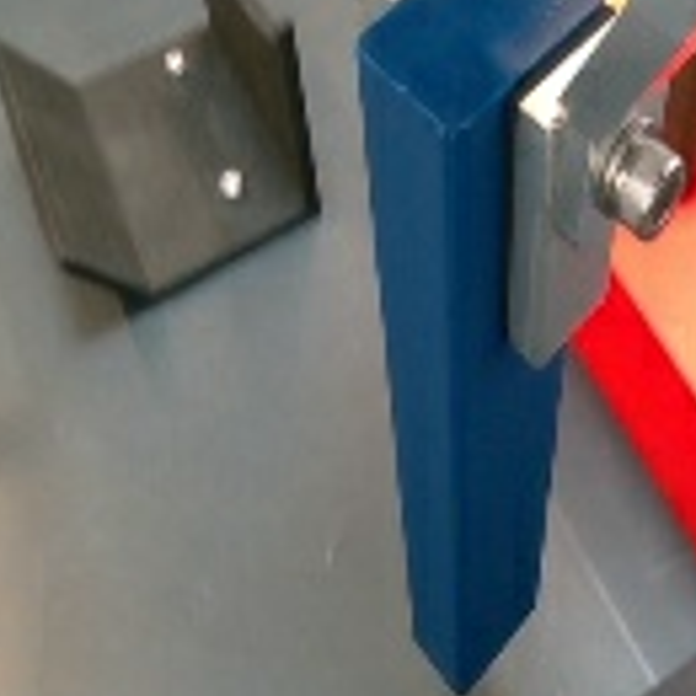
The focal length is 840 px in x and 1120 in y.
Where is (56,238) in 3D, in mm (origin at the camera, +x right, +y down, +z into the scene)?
(-110, -31, 338)

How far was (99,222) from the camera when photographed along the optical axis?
1.199 ft

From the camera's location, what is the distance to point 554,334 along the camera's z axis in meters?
0.14

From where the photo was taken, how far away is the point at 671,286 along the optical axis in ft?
0.89

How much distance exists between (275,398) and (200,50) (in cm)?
16.7

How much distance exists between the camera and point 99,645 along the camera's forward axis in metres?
0.29

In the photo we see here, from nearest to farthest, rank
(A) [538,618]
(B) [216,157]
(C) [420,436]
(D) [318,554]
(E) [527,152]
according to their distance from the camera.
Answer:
(E) [527,152]
(C) [420,436]
(A) [538,618]
(D) [318,554]
(B) [216,157]

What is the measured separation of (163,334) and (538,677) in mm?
186

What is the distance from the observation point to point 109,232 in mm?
367

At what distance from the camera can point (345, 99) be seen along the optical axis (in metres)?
0.42

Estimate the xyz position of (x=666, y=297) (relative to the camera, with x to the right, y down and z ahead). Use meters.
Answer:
(0.107, -0.013, 0.270)

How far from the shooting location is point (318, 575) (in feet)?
0.97

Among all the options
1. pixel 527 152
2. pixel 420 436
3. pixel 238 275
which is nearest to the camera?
pixel 527 152

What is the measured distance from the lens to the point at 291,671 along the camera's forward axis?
0.915ft

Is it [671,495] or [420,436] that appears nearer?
[420,436]

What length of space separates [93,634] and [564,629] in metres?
0.16

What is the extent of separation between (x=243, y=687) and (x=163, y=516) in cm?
6.2

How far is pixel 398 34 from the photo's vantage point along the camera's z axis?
0.413 ft

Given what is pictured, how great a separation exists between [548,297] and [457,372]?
0.068 ft

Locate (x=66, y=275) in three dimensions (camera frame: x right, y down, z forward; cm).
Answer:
(-12.0, -2.3, 38.0)

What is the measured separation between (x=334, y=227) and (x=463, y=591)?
0.667ft

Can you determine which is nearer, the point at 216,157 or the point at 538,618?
the point at 538,618

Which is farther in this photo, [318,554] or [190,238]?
[190,238]
